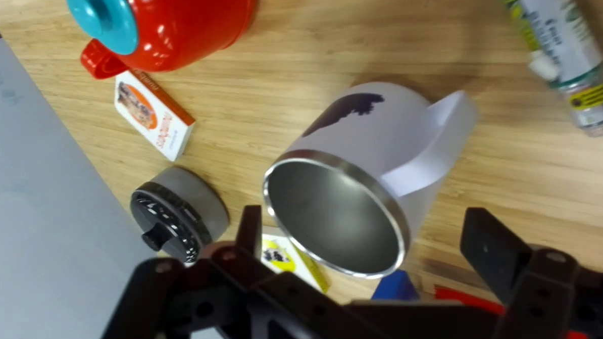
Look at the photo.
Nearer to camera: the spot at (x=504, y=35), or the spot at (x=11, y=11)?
The spot at (x=504, y=35)
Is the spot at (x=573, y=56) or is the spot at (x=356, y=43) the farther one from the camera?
The spot at (x=356, y=43)
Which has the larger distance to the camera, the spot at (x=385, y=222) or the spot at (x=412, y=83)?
The spot at (x=412, y=83)
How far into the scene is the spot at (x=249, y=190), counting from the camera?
Around 17.3 inches
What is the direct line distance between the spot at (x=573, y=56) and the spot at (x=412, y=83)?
Around 3.5 inches
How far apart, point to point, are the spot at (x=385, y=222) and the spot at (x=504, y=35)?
Around 4.5 inches
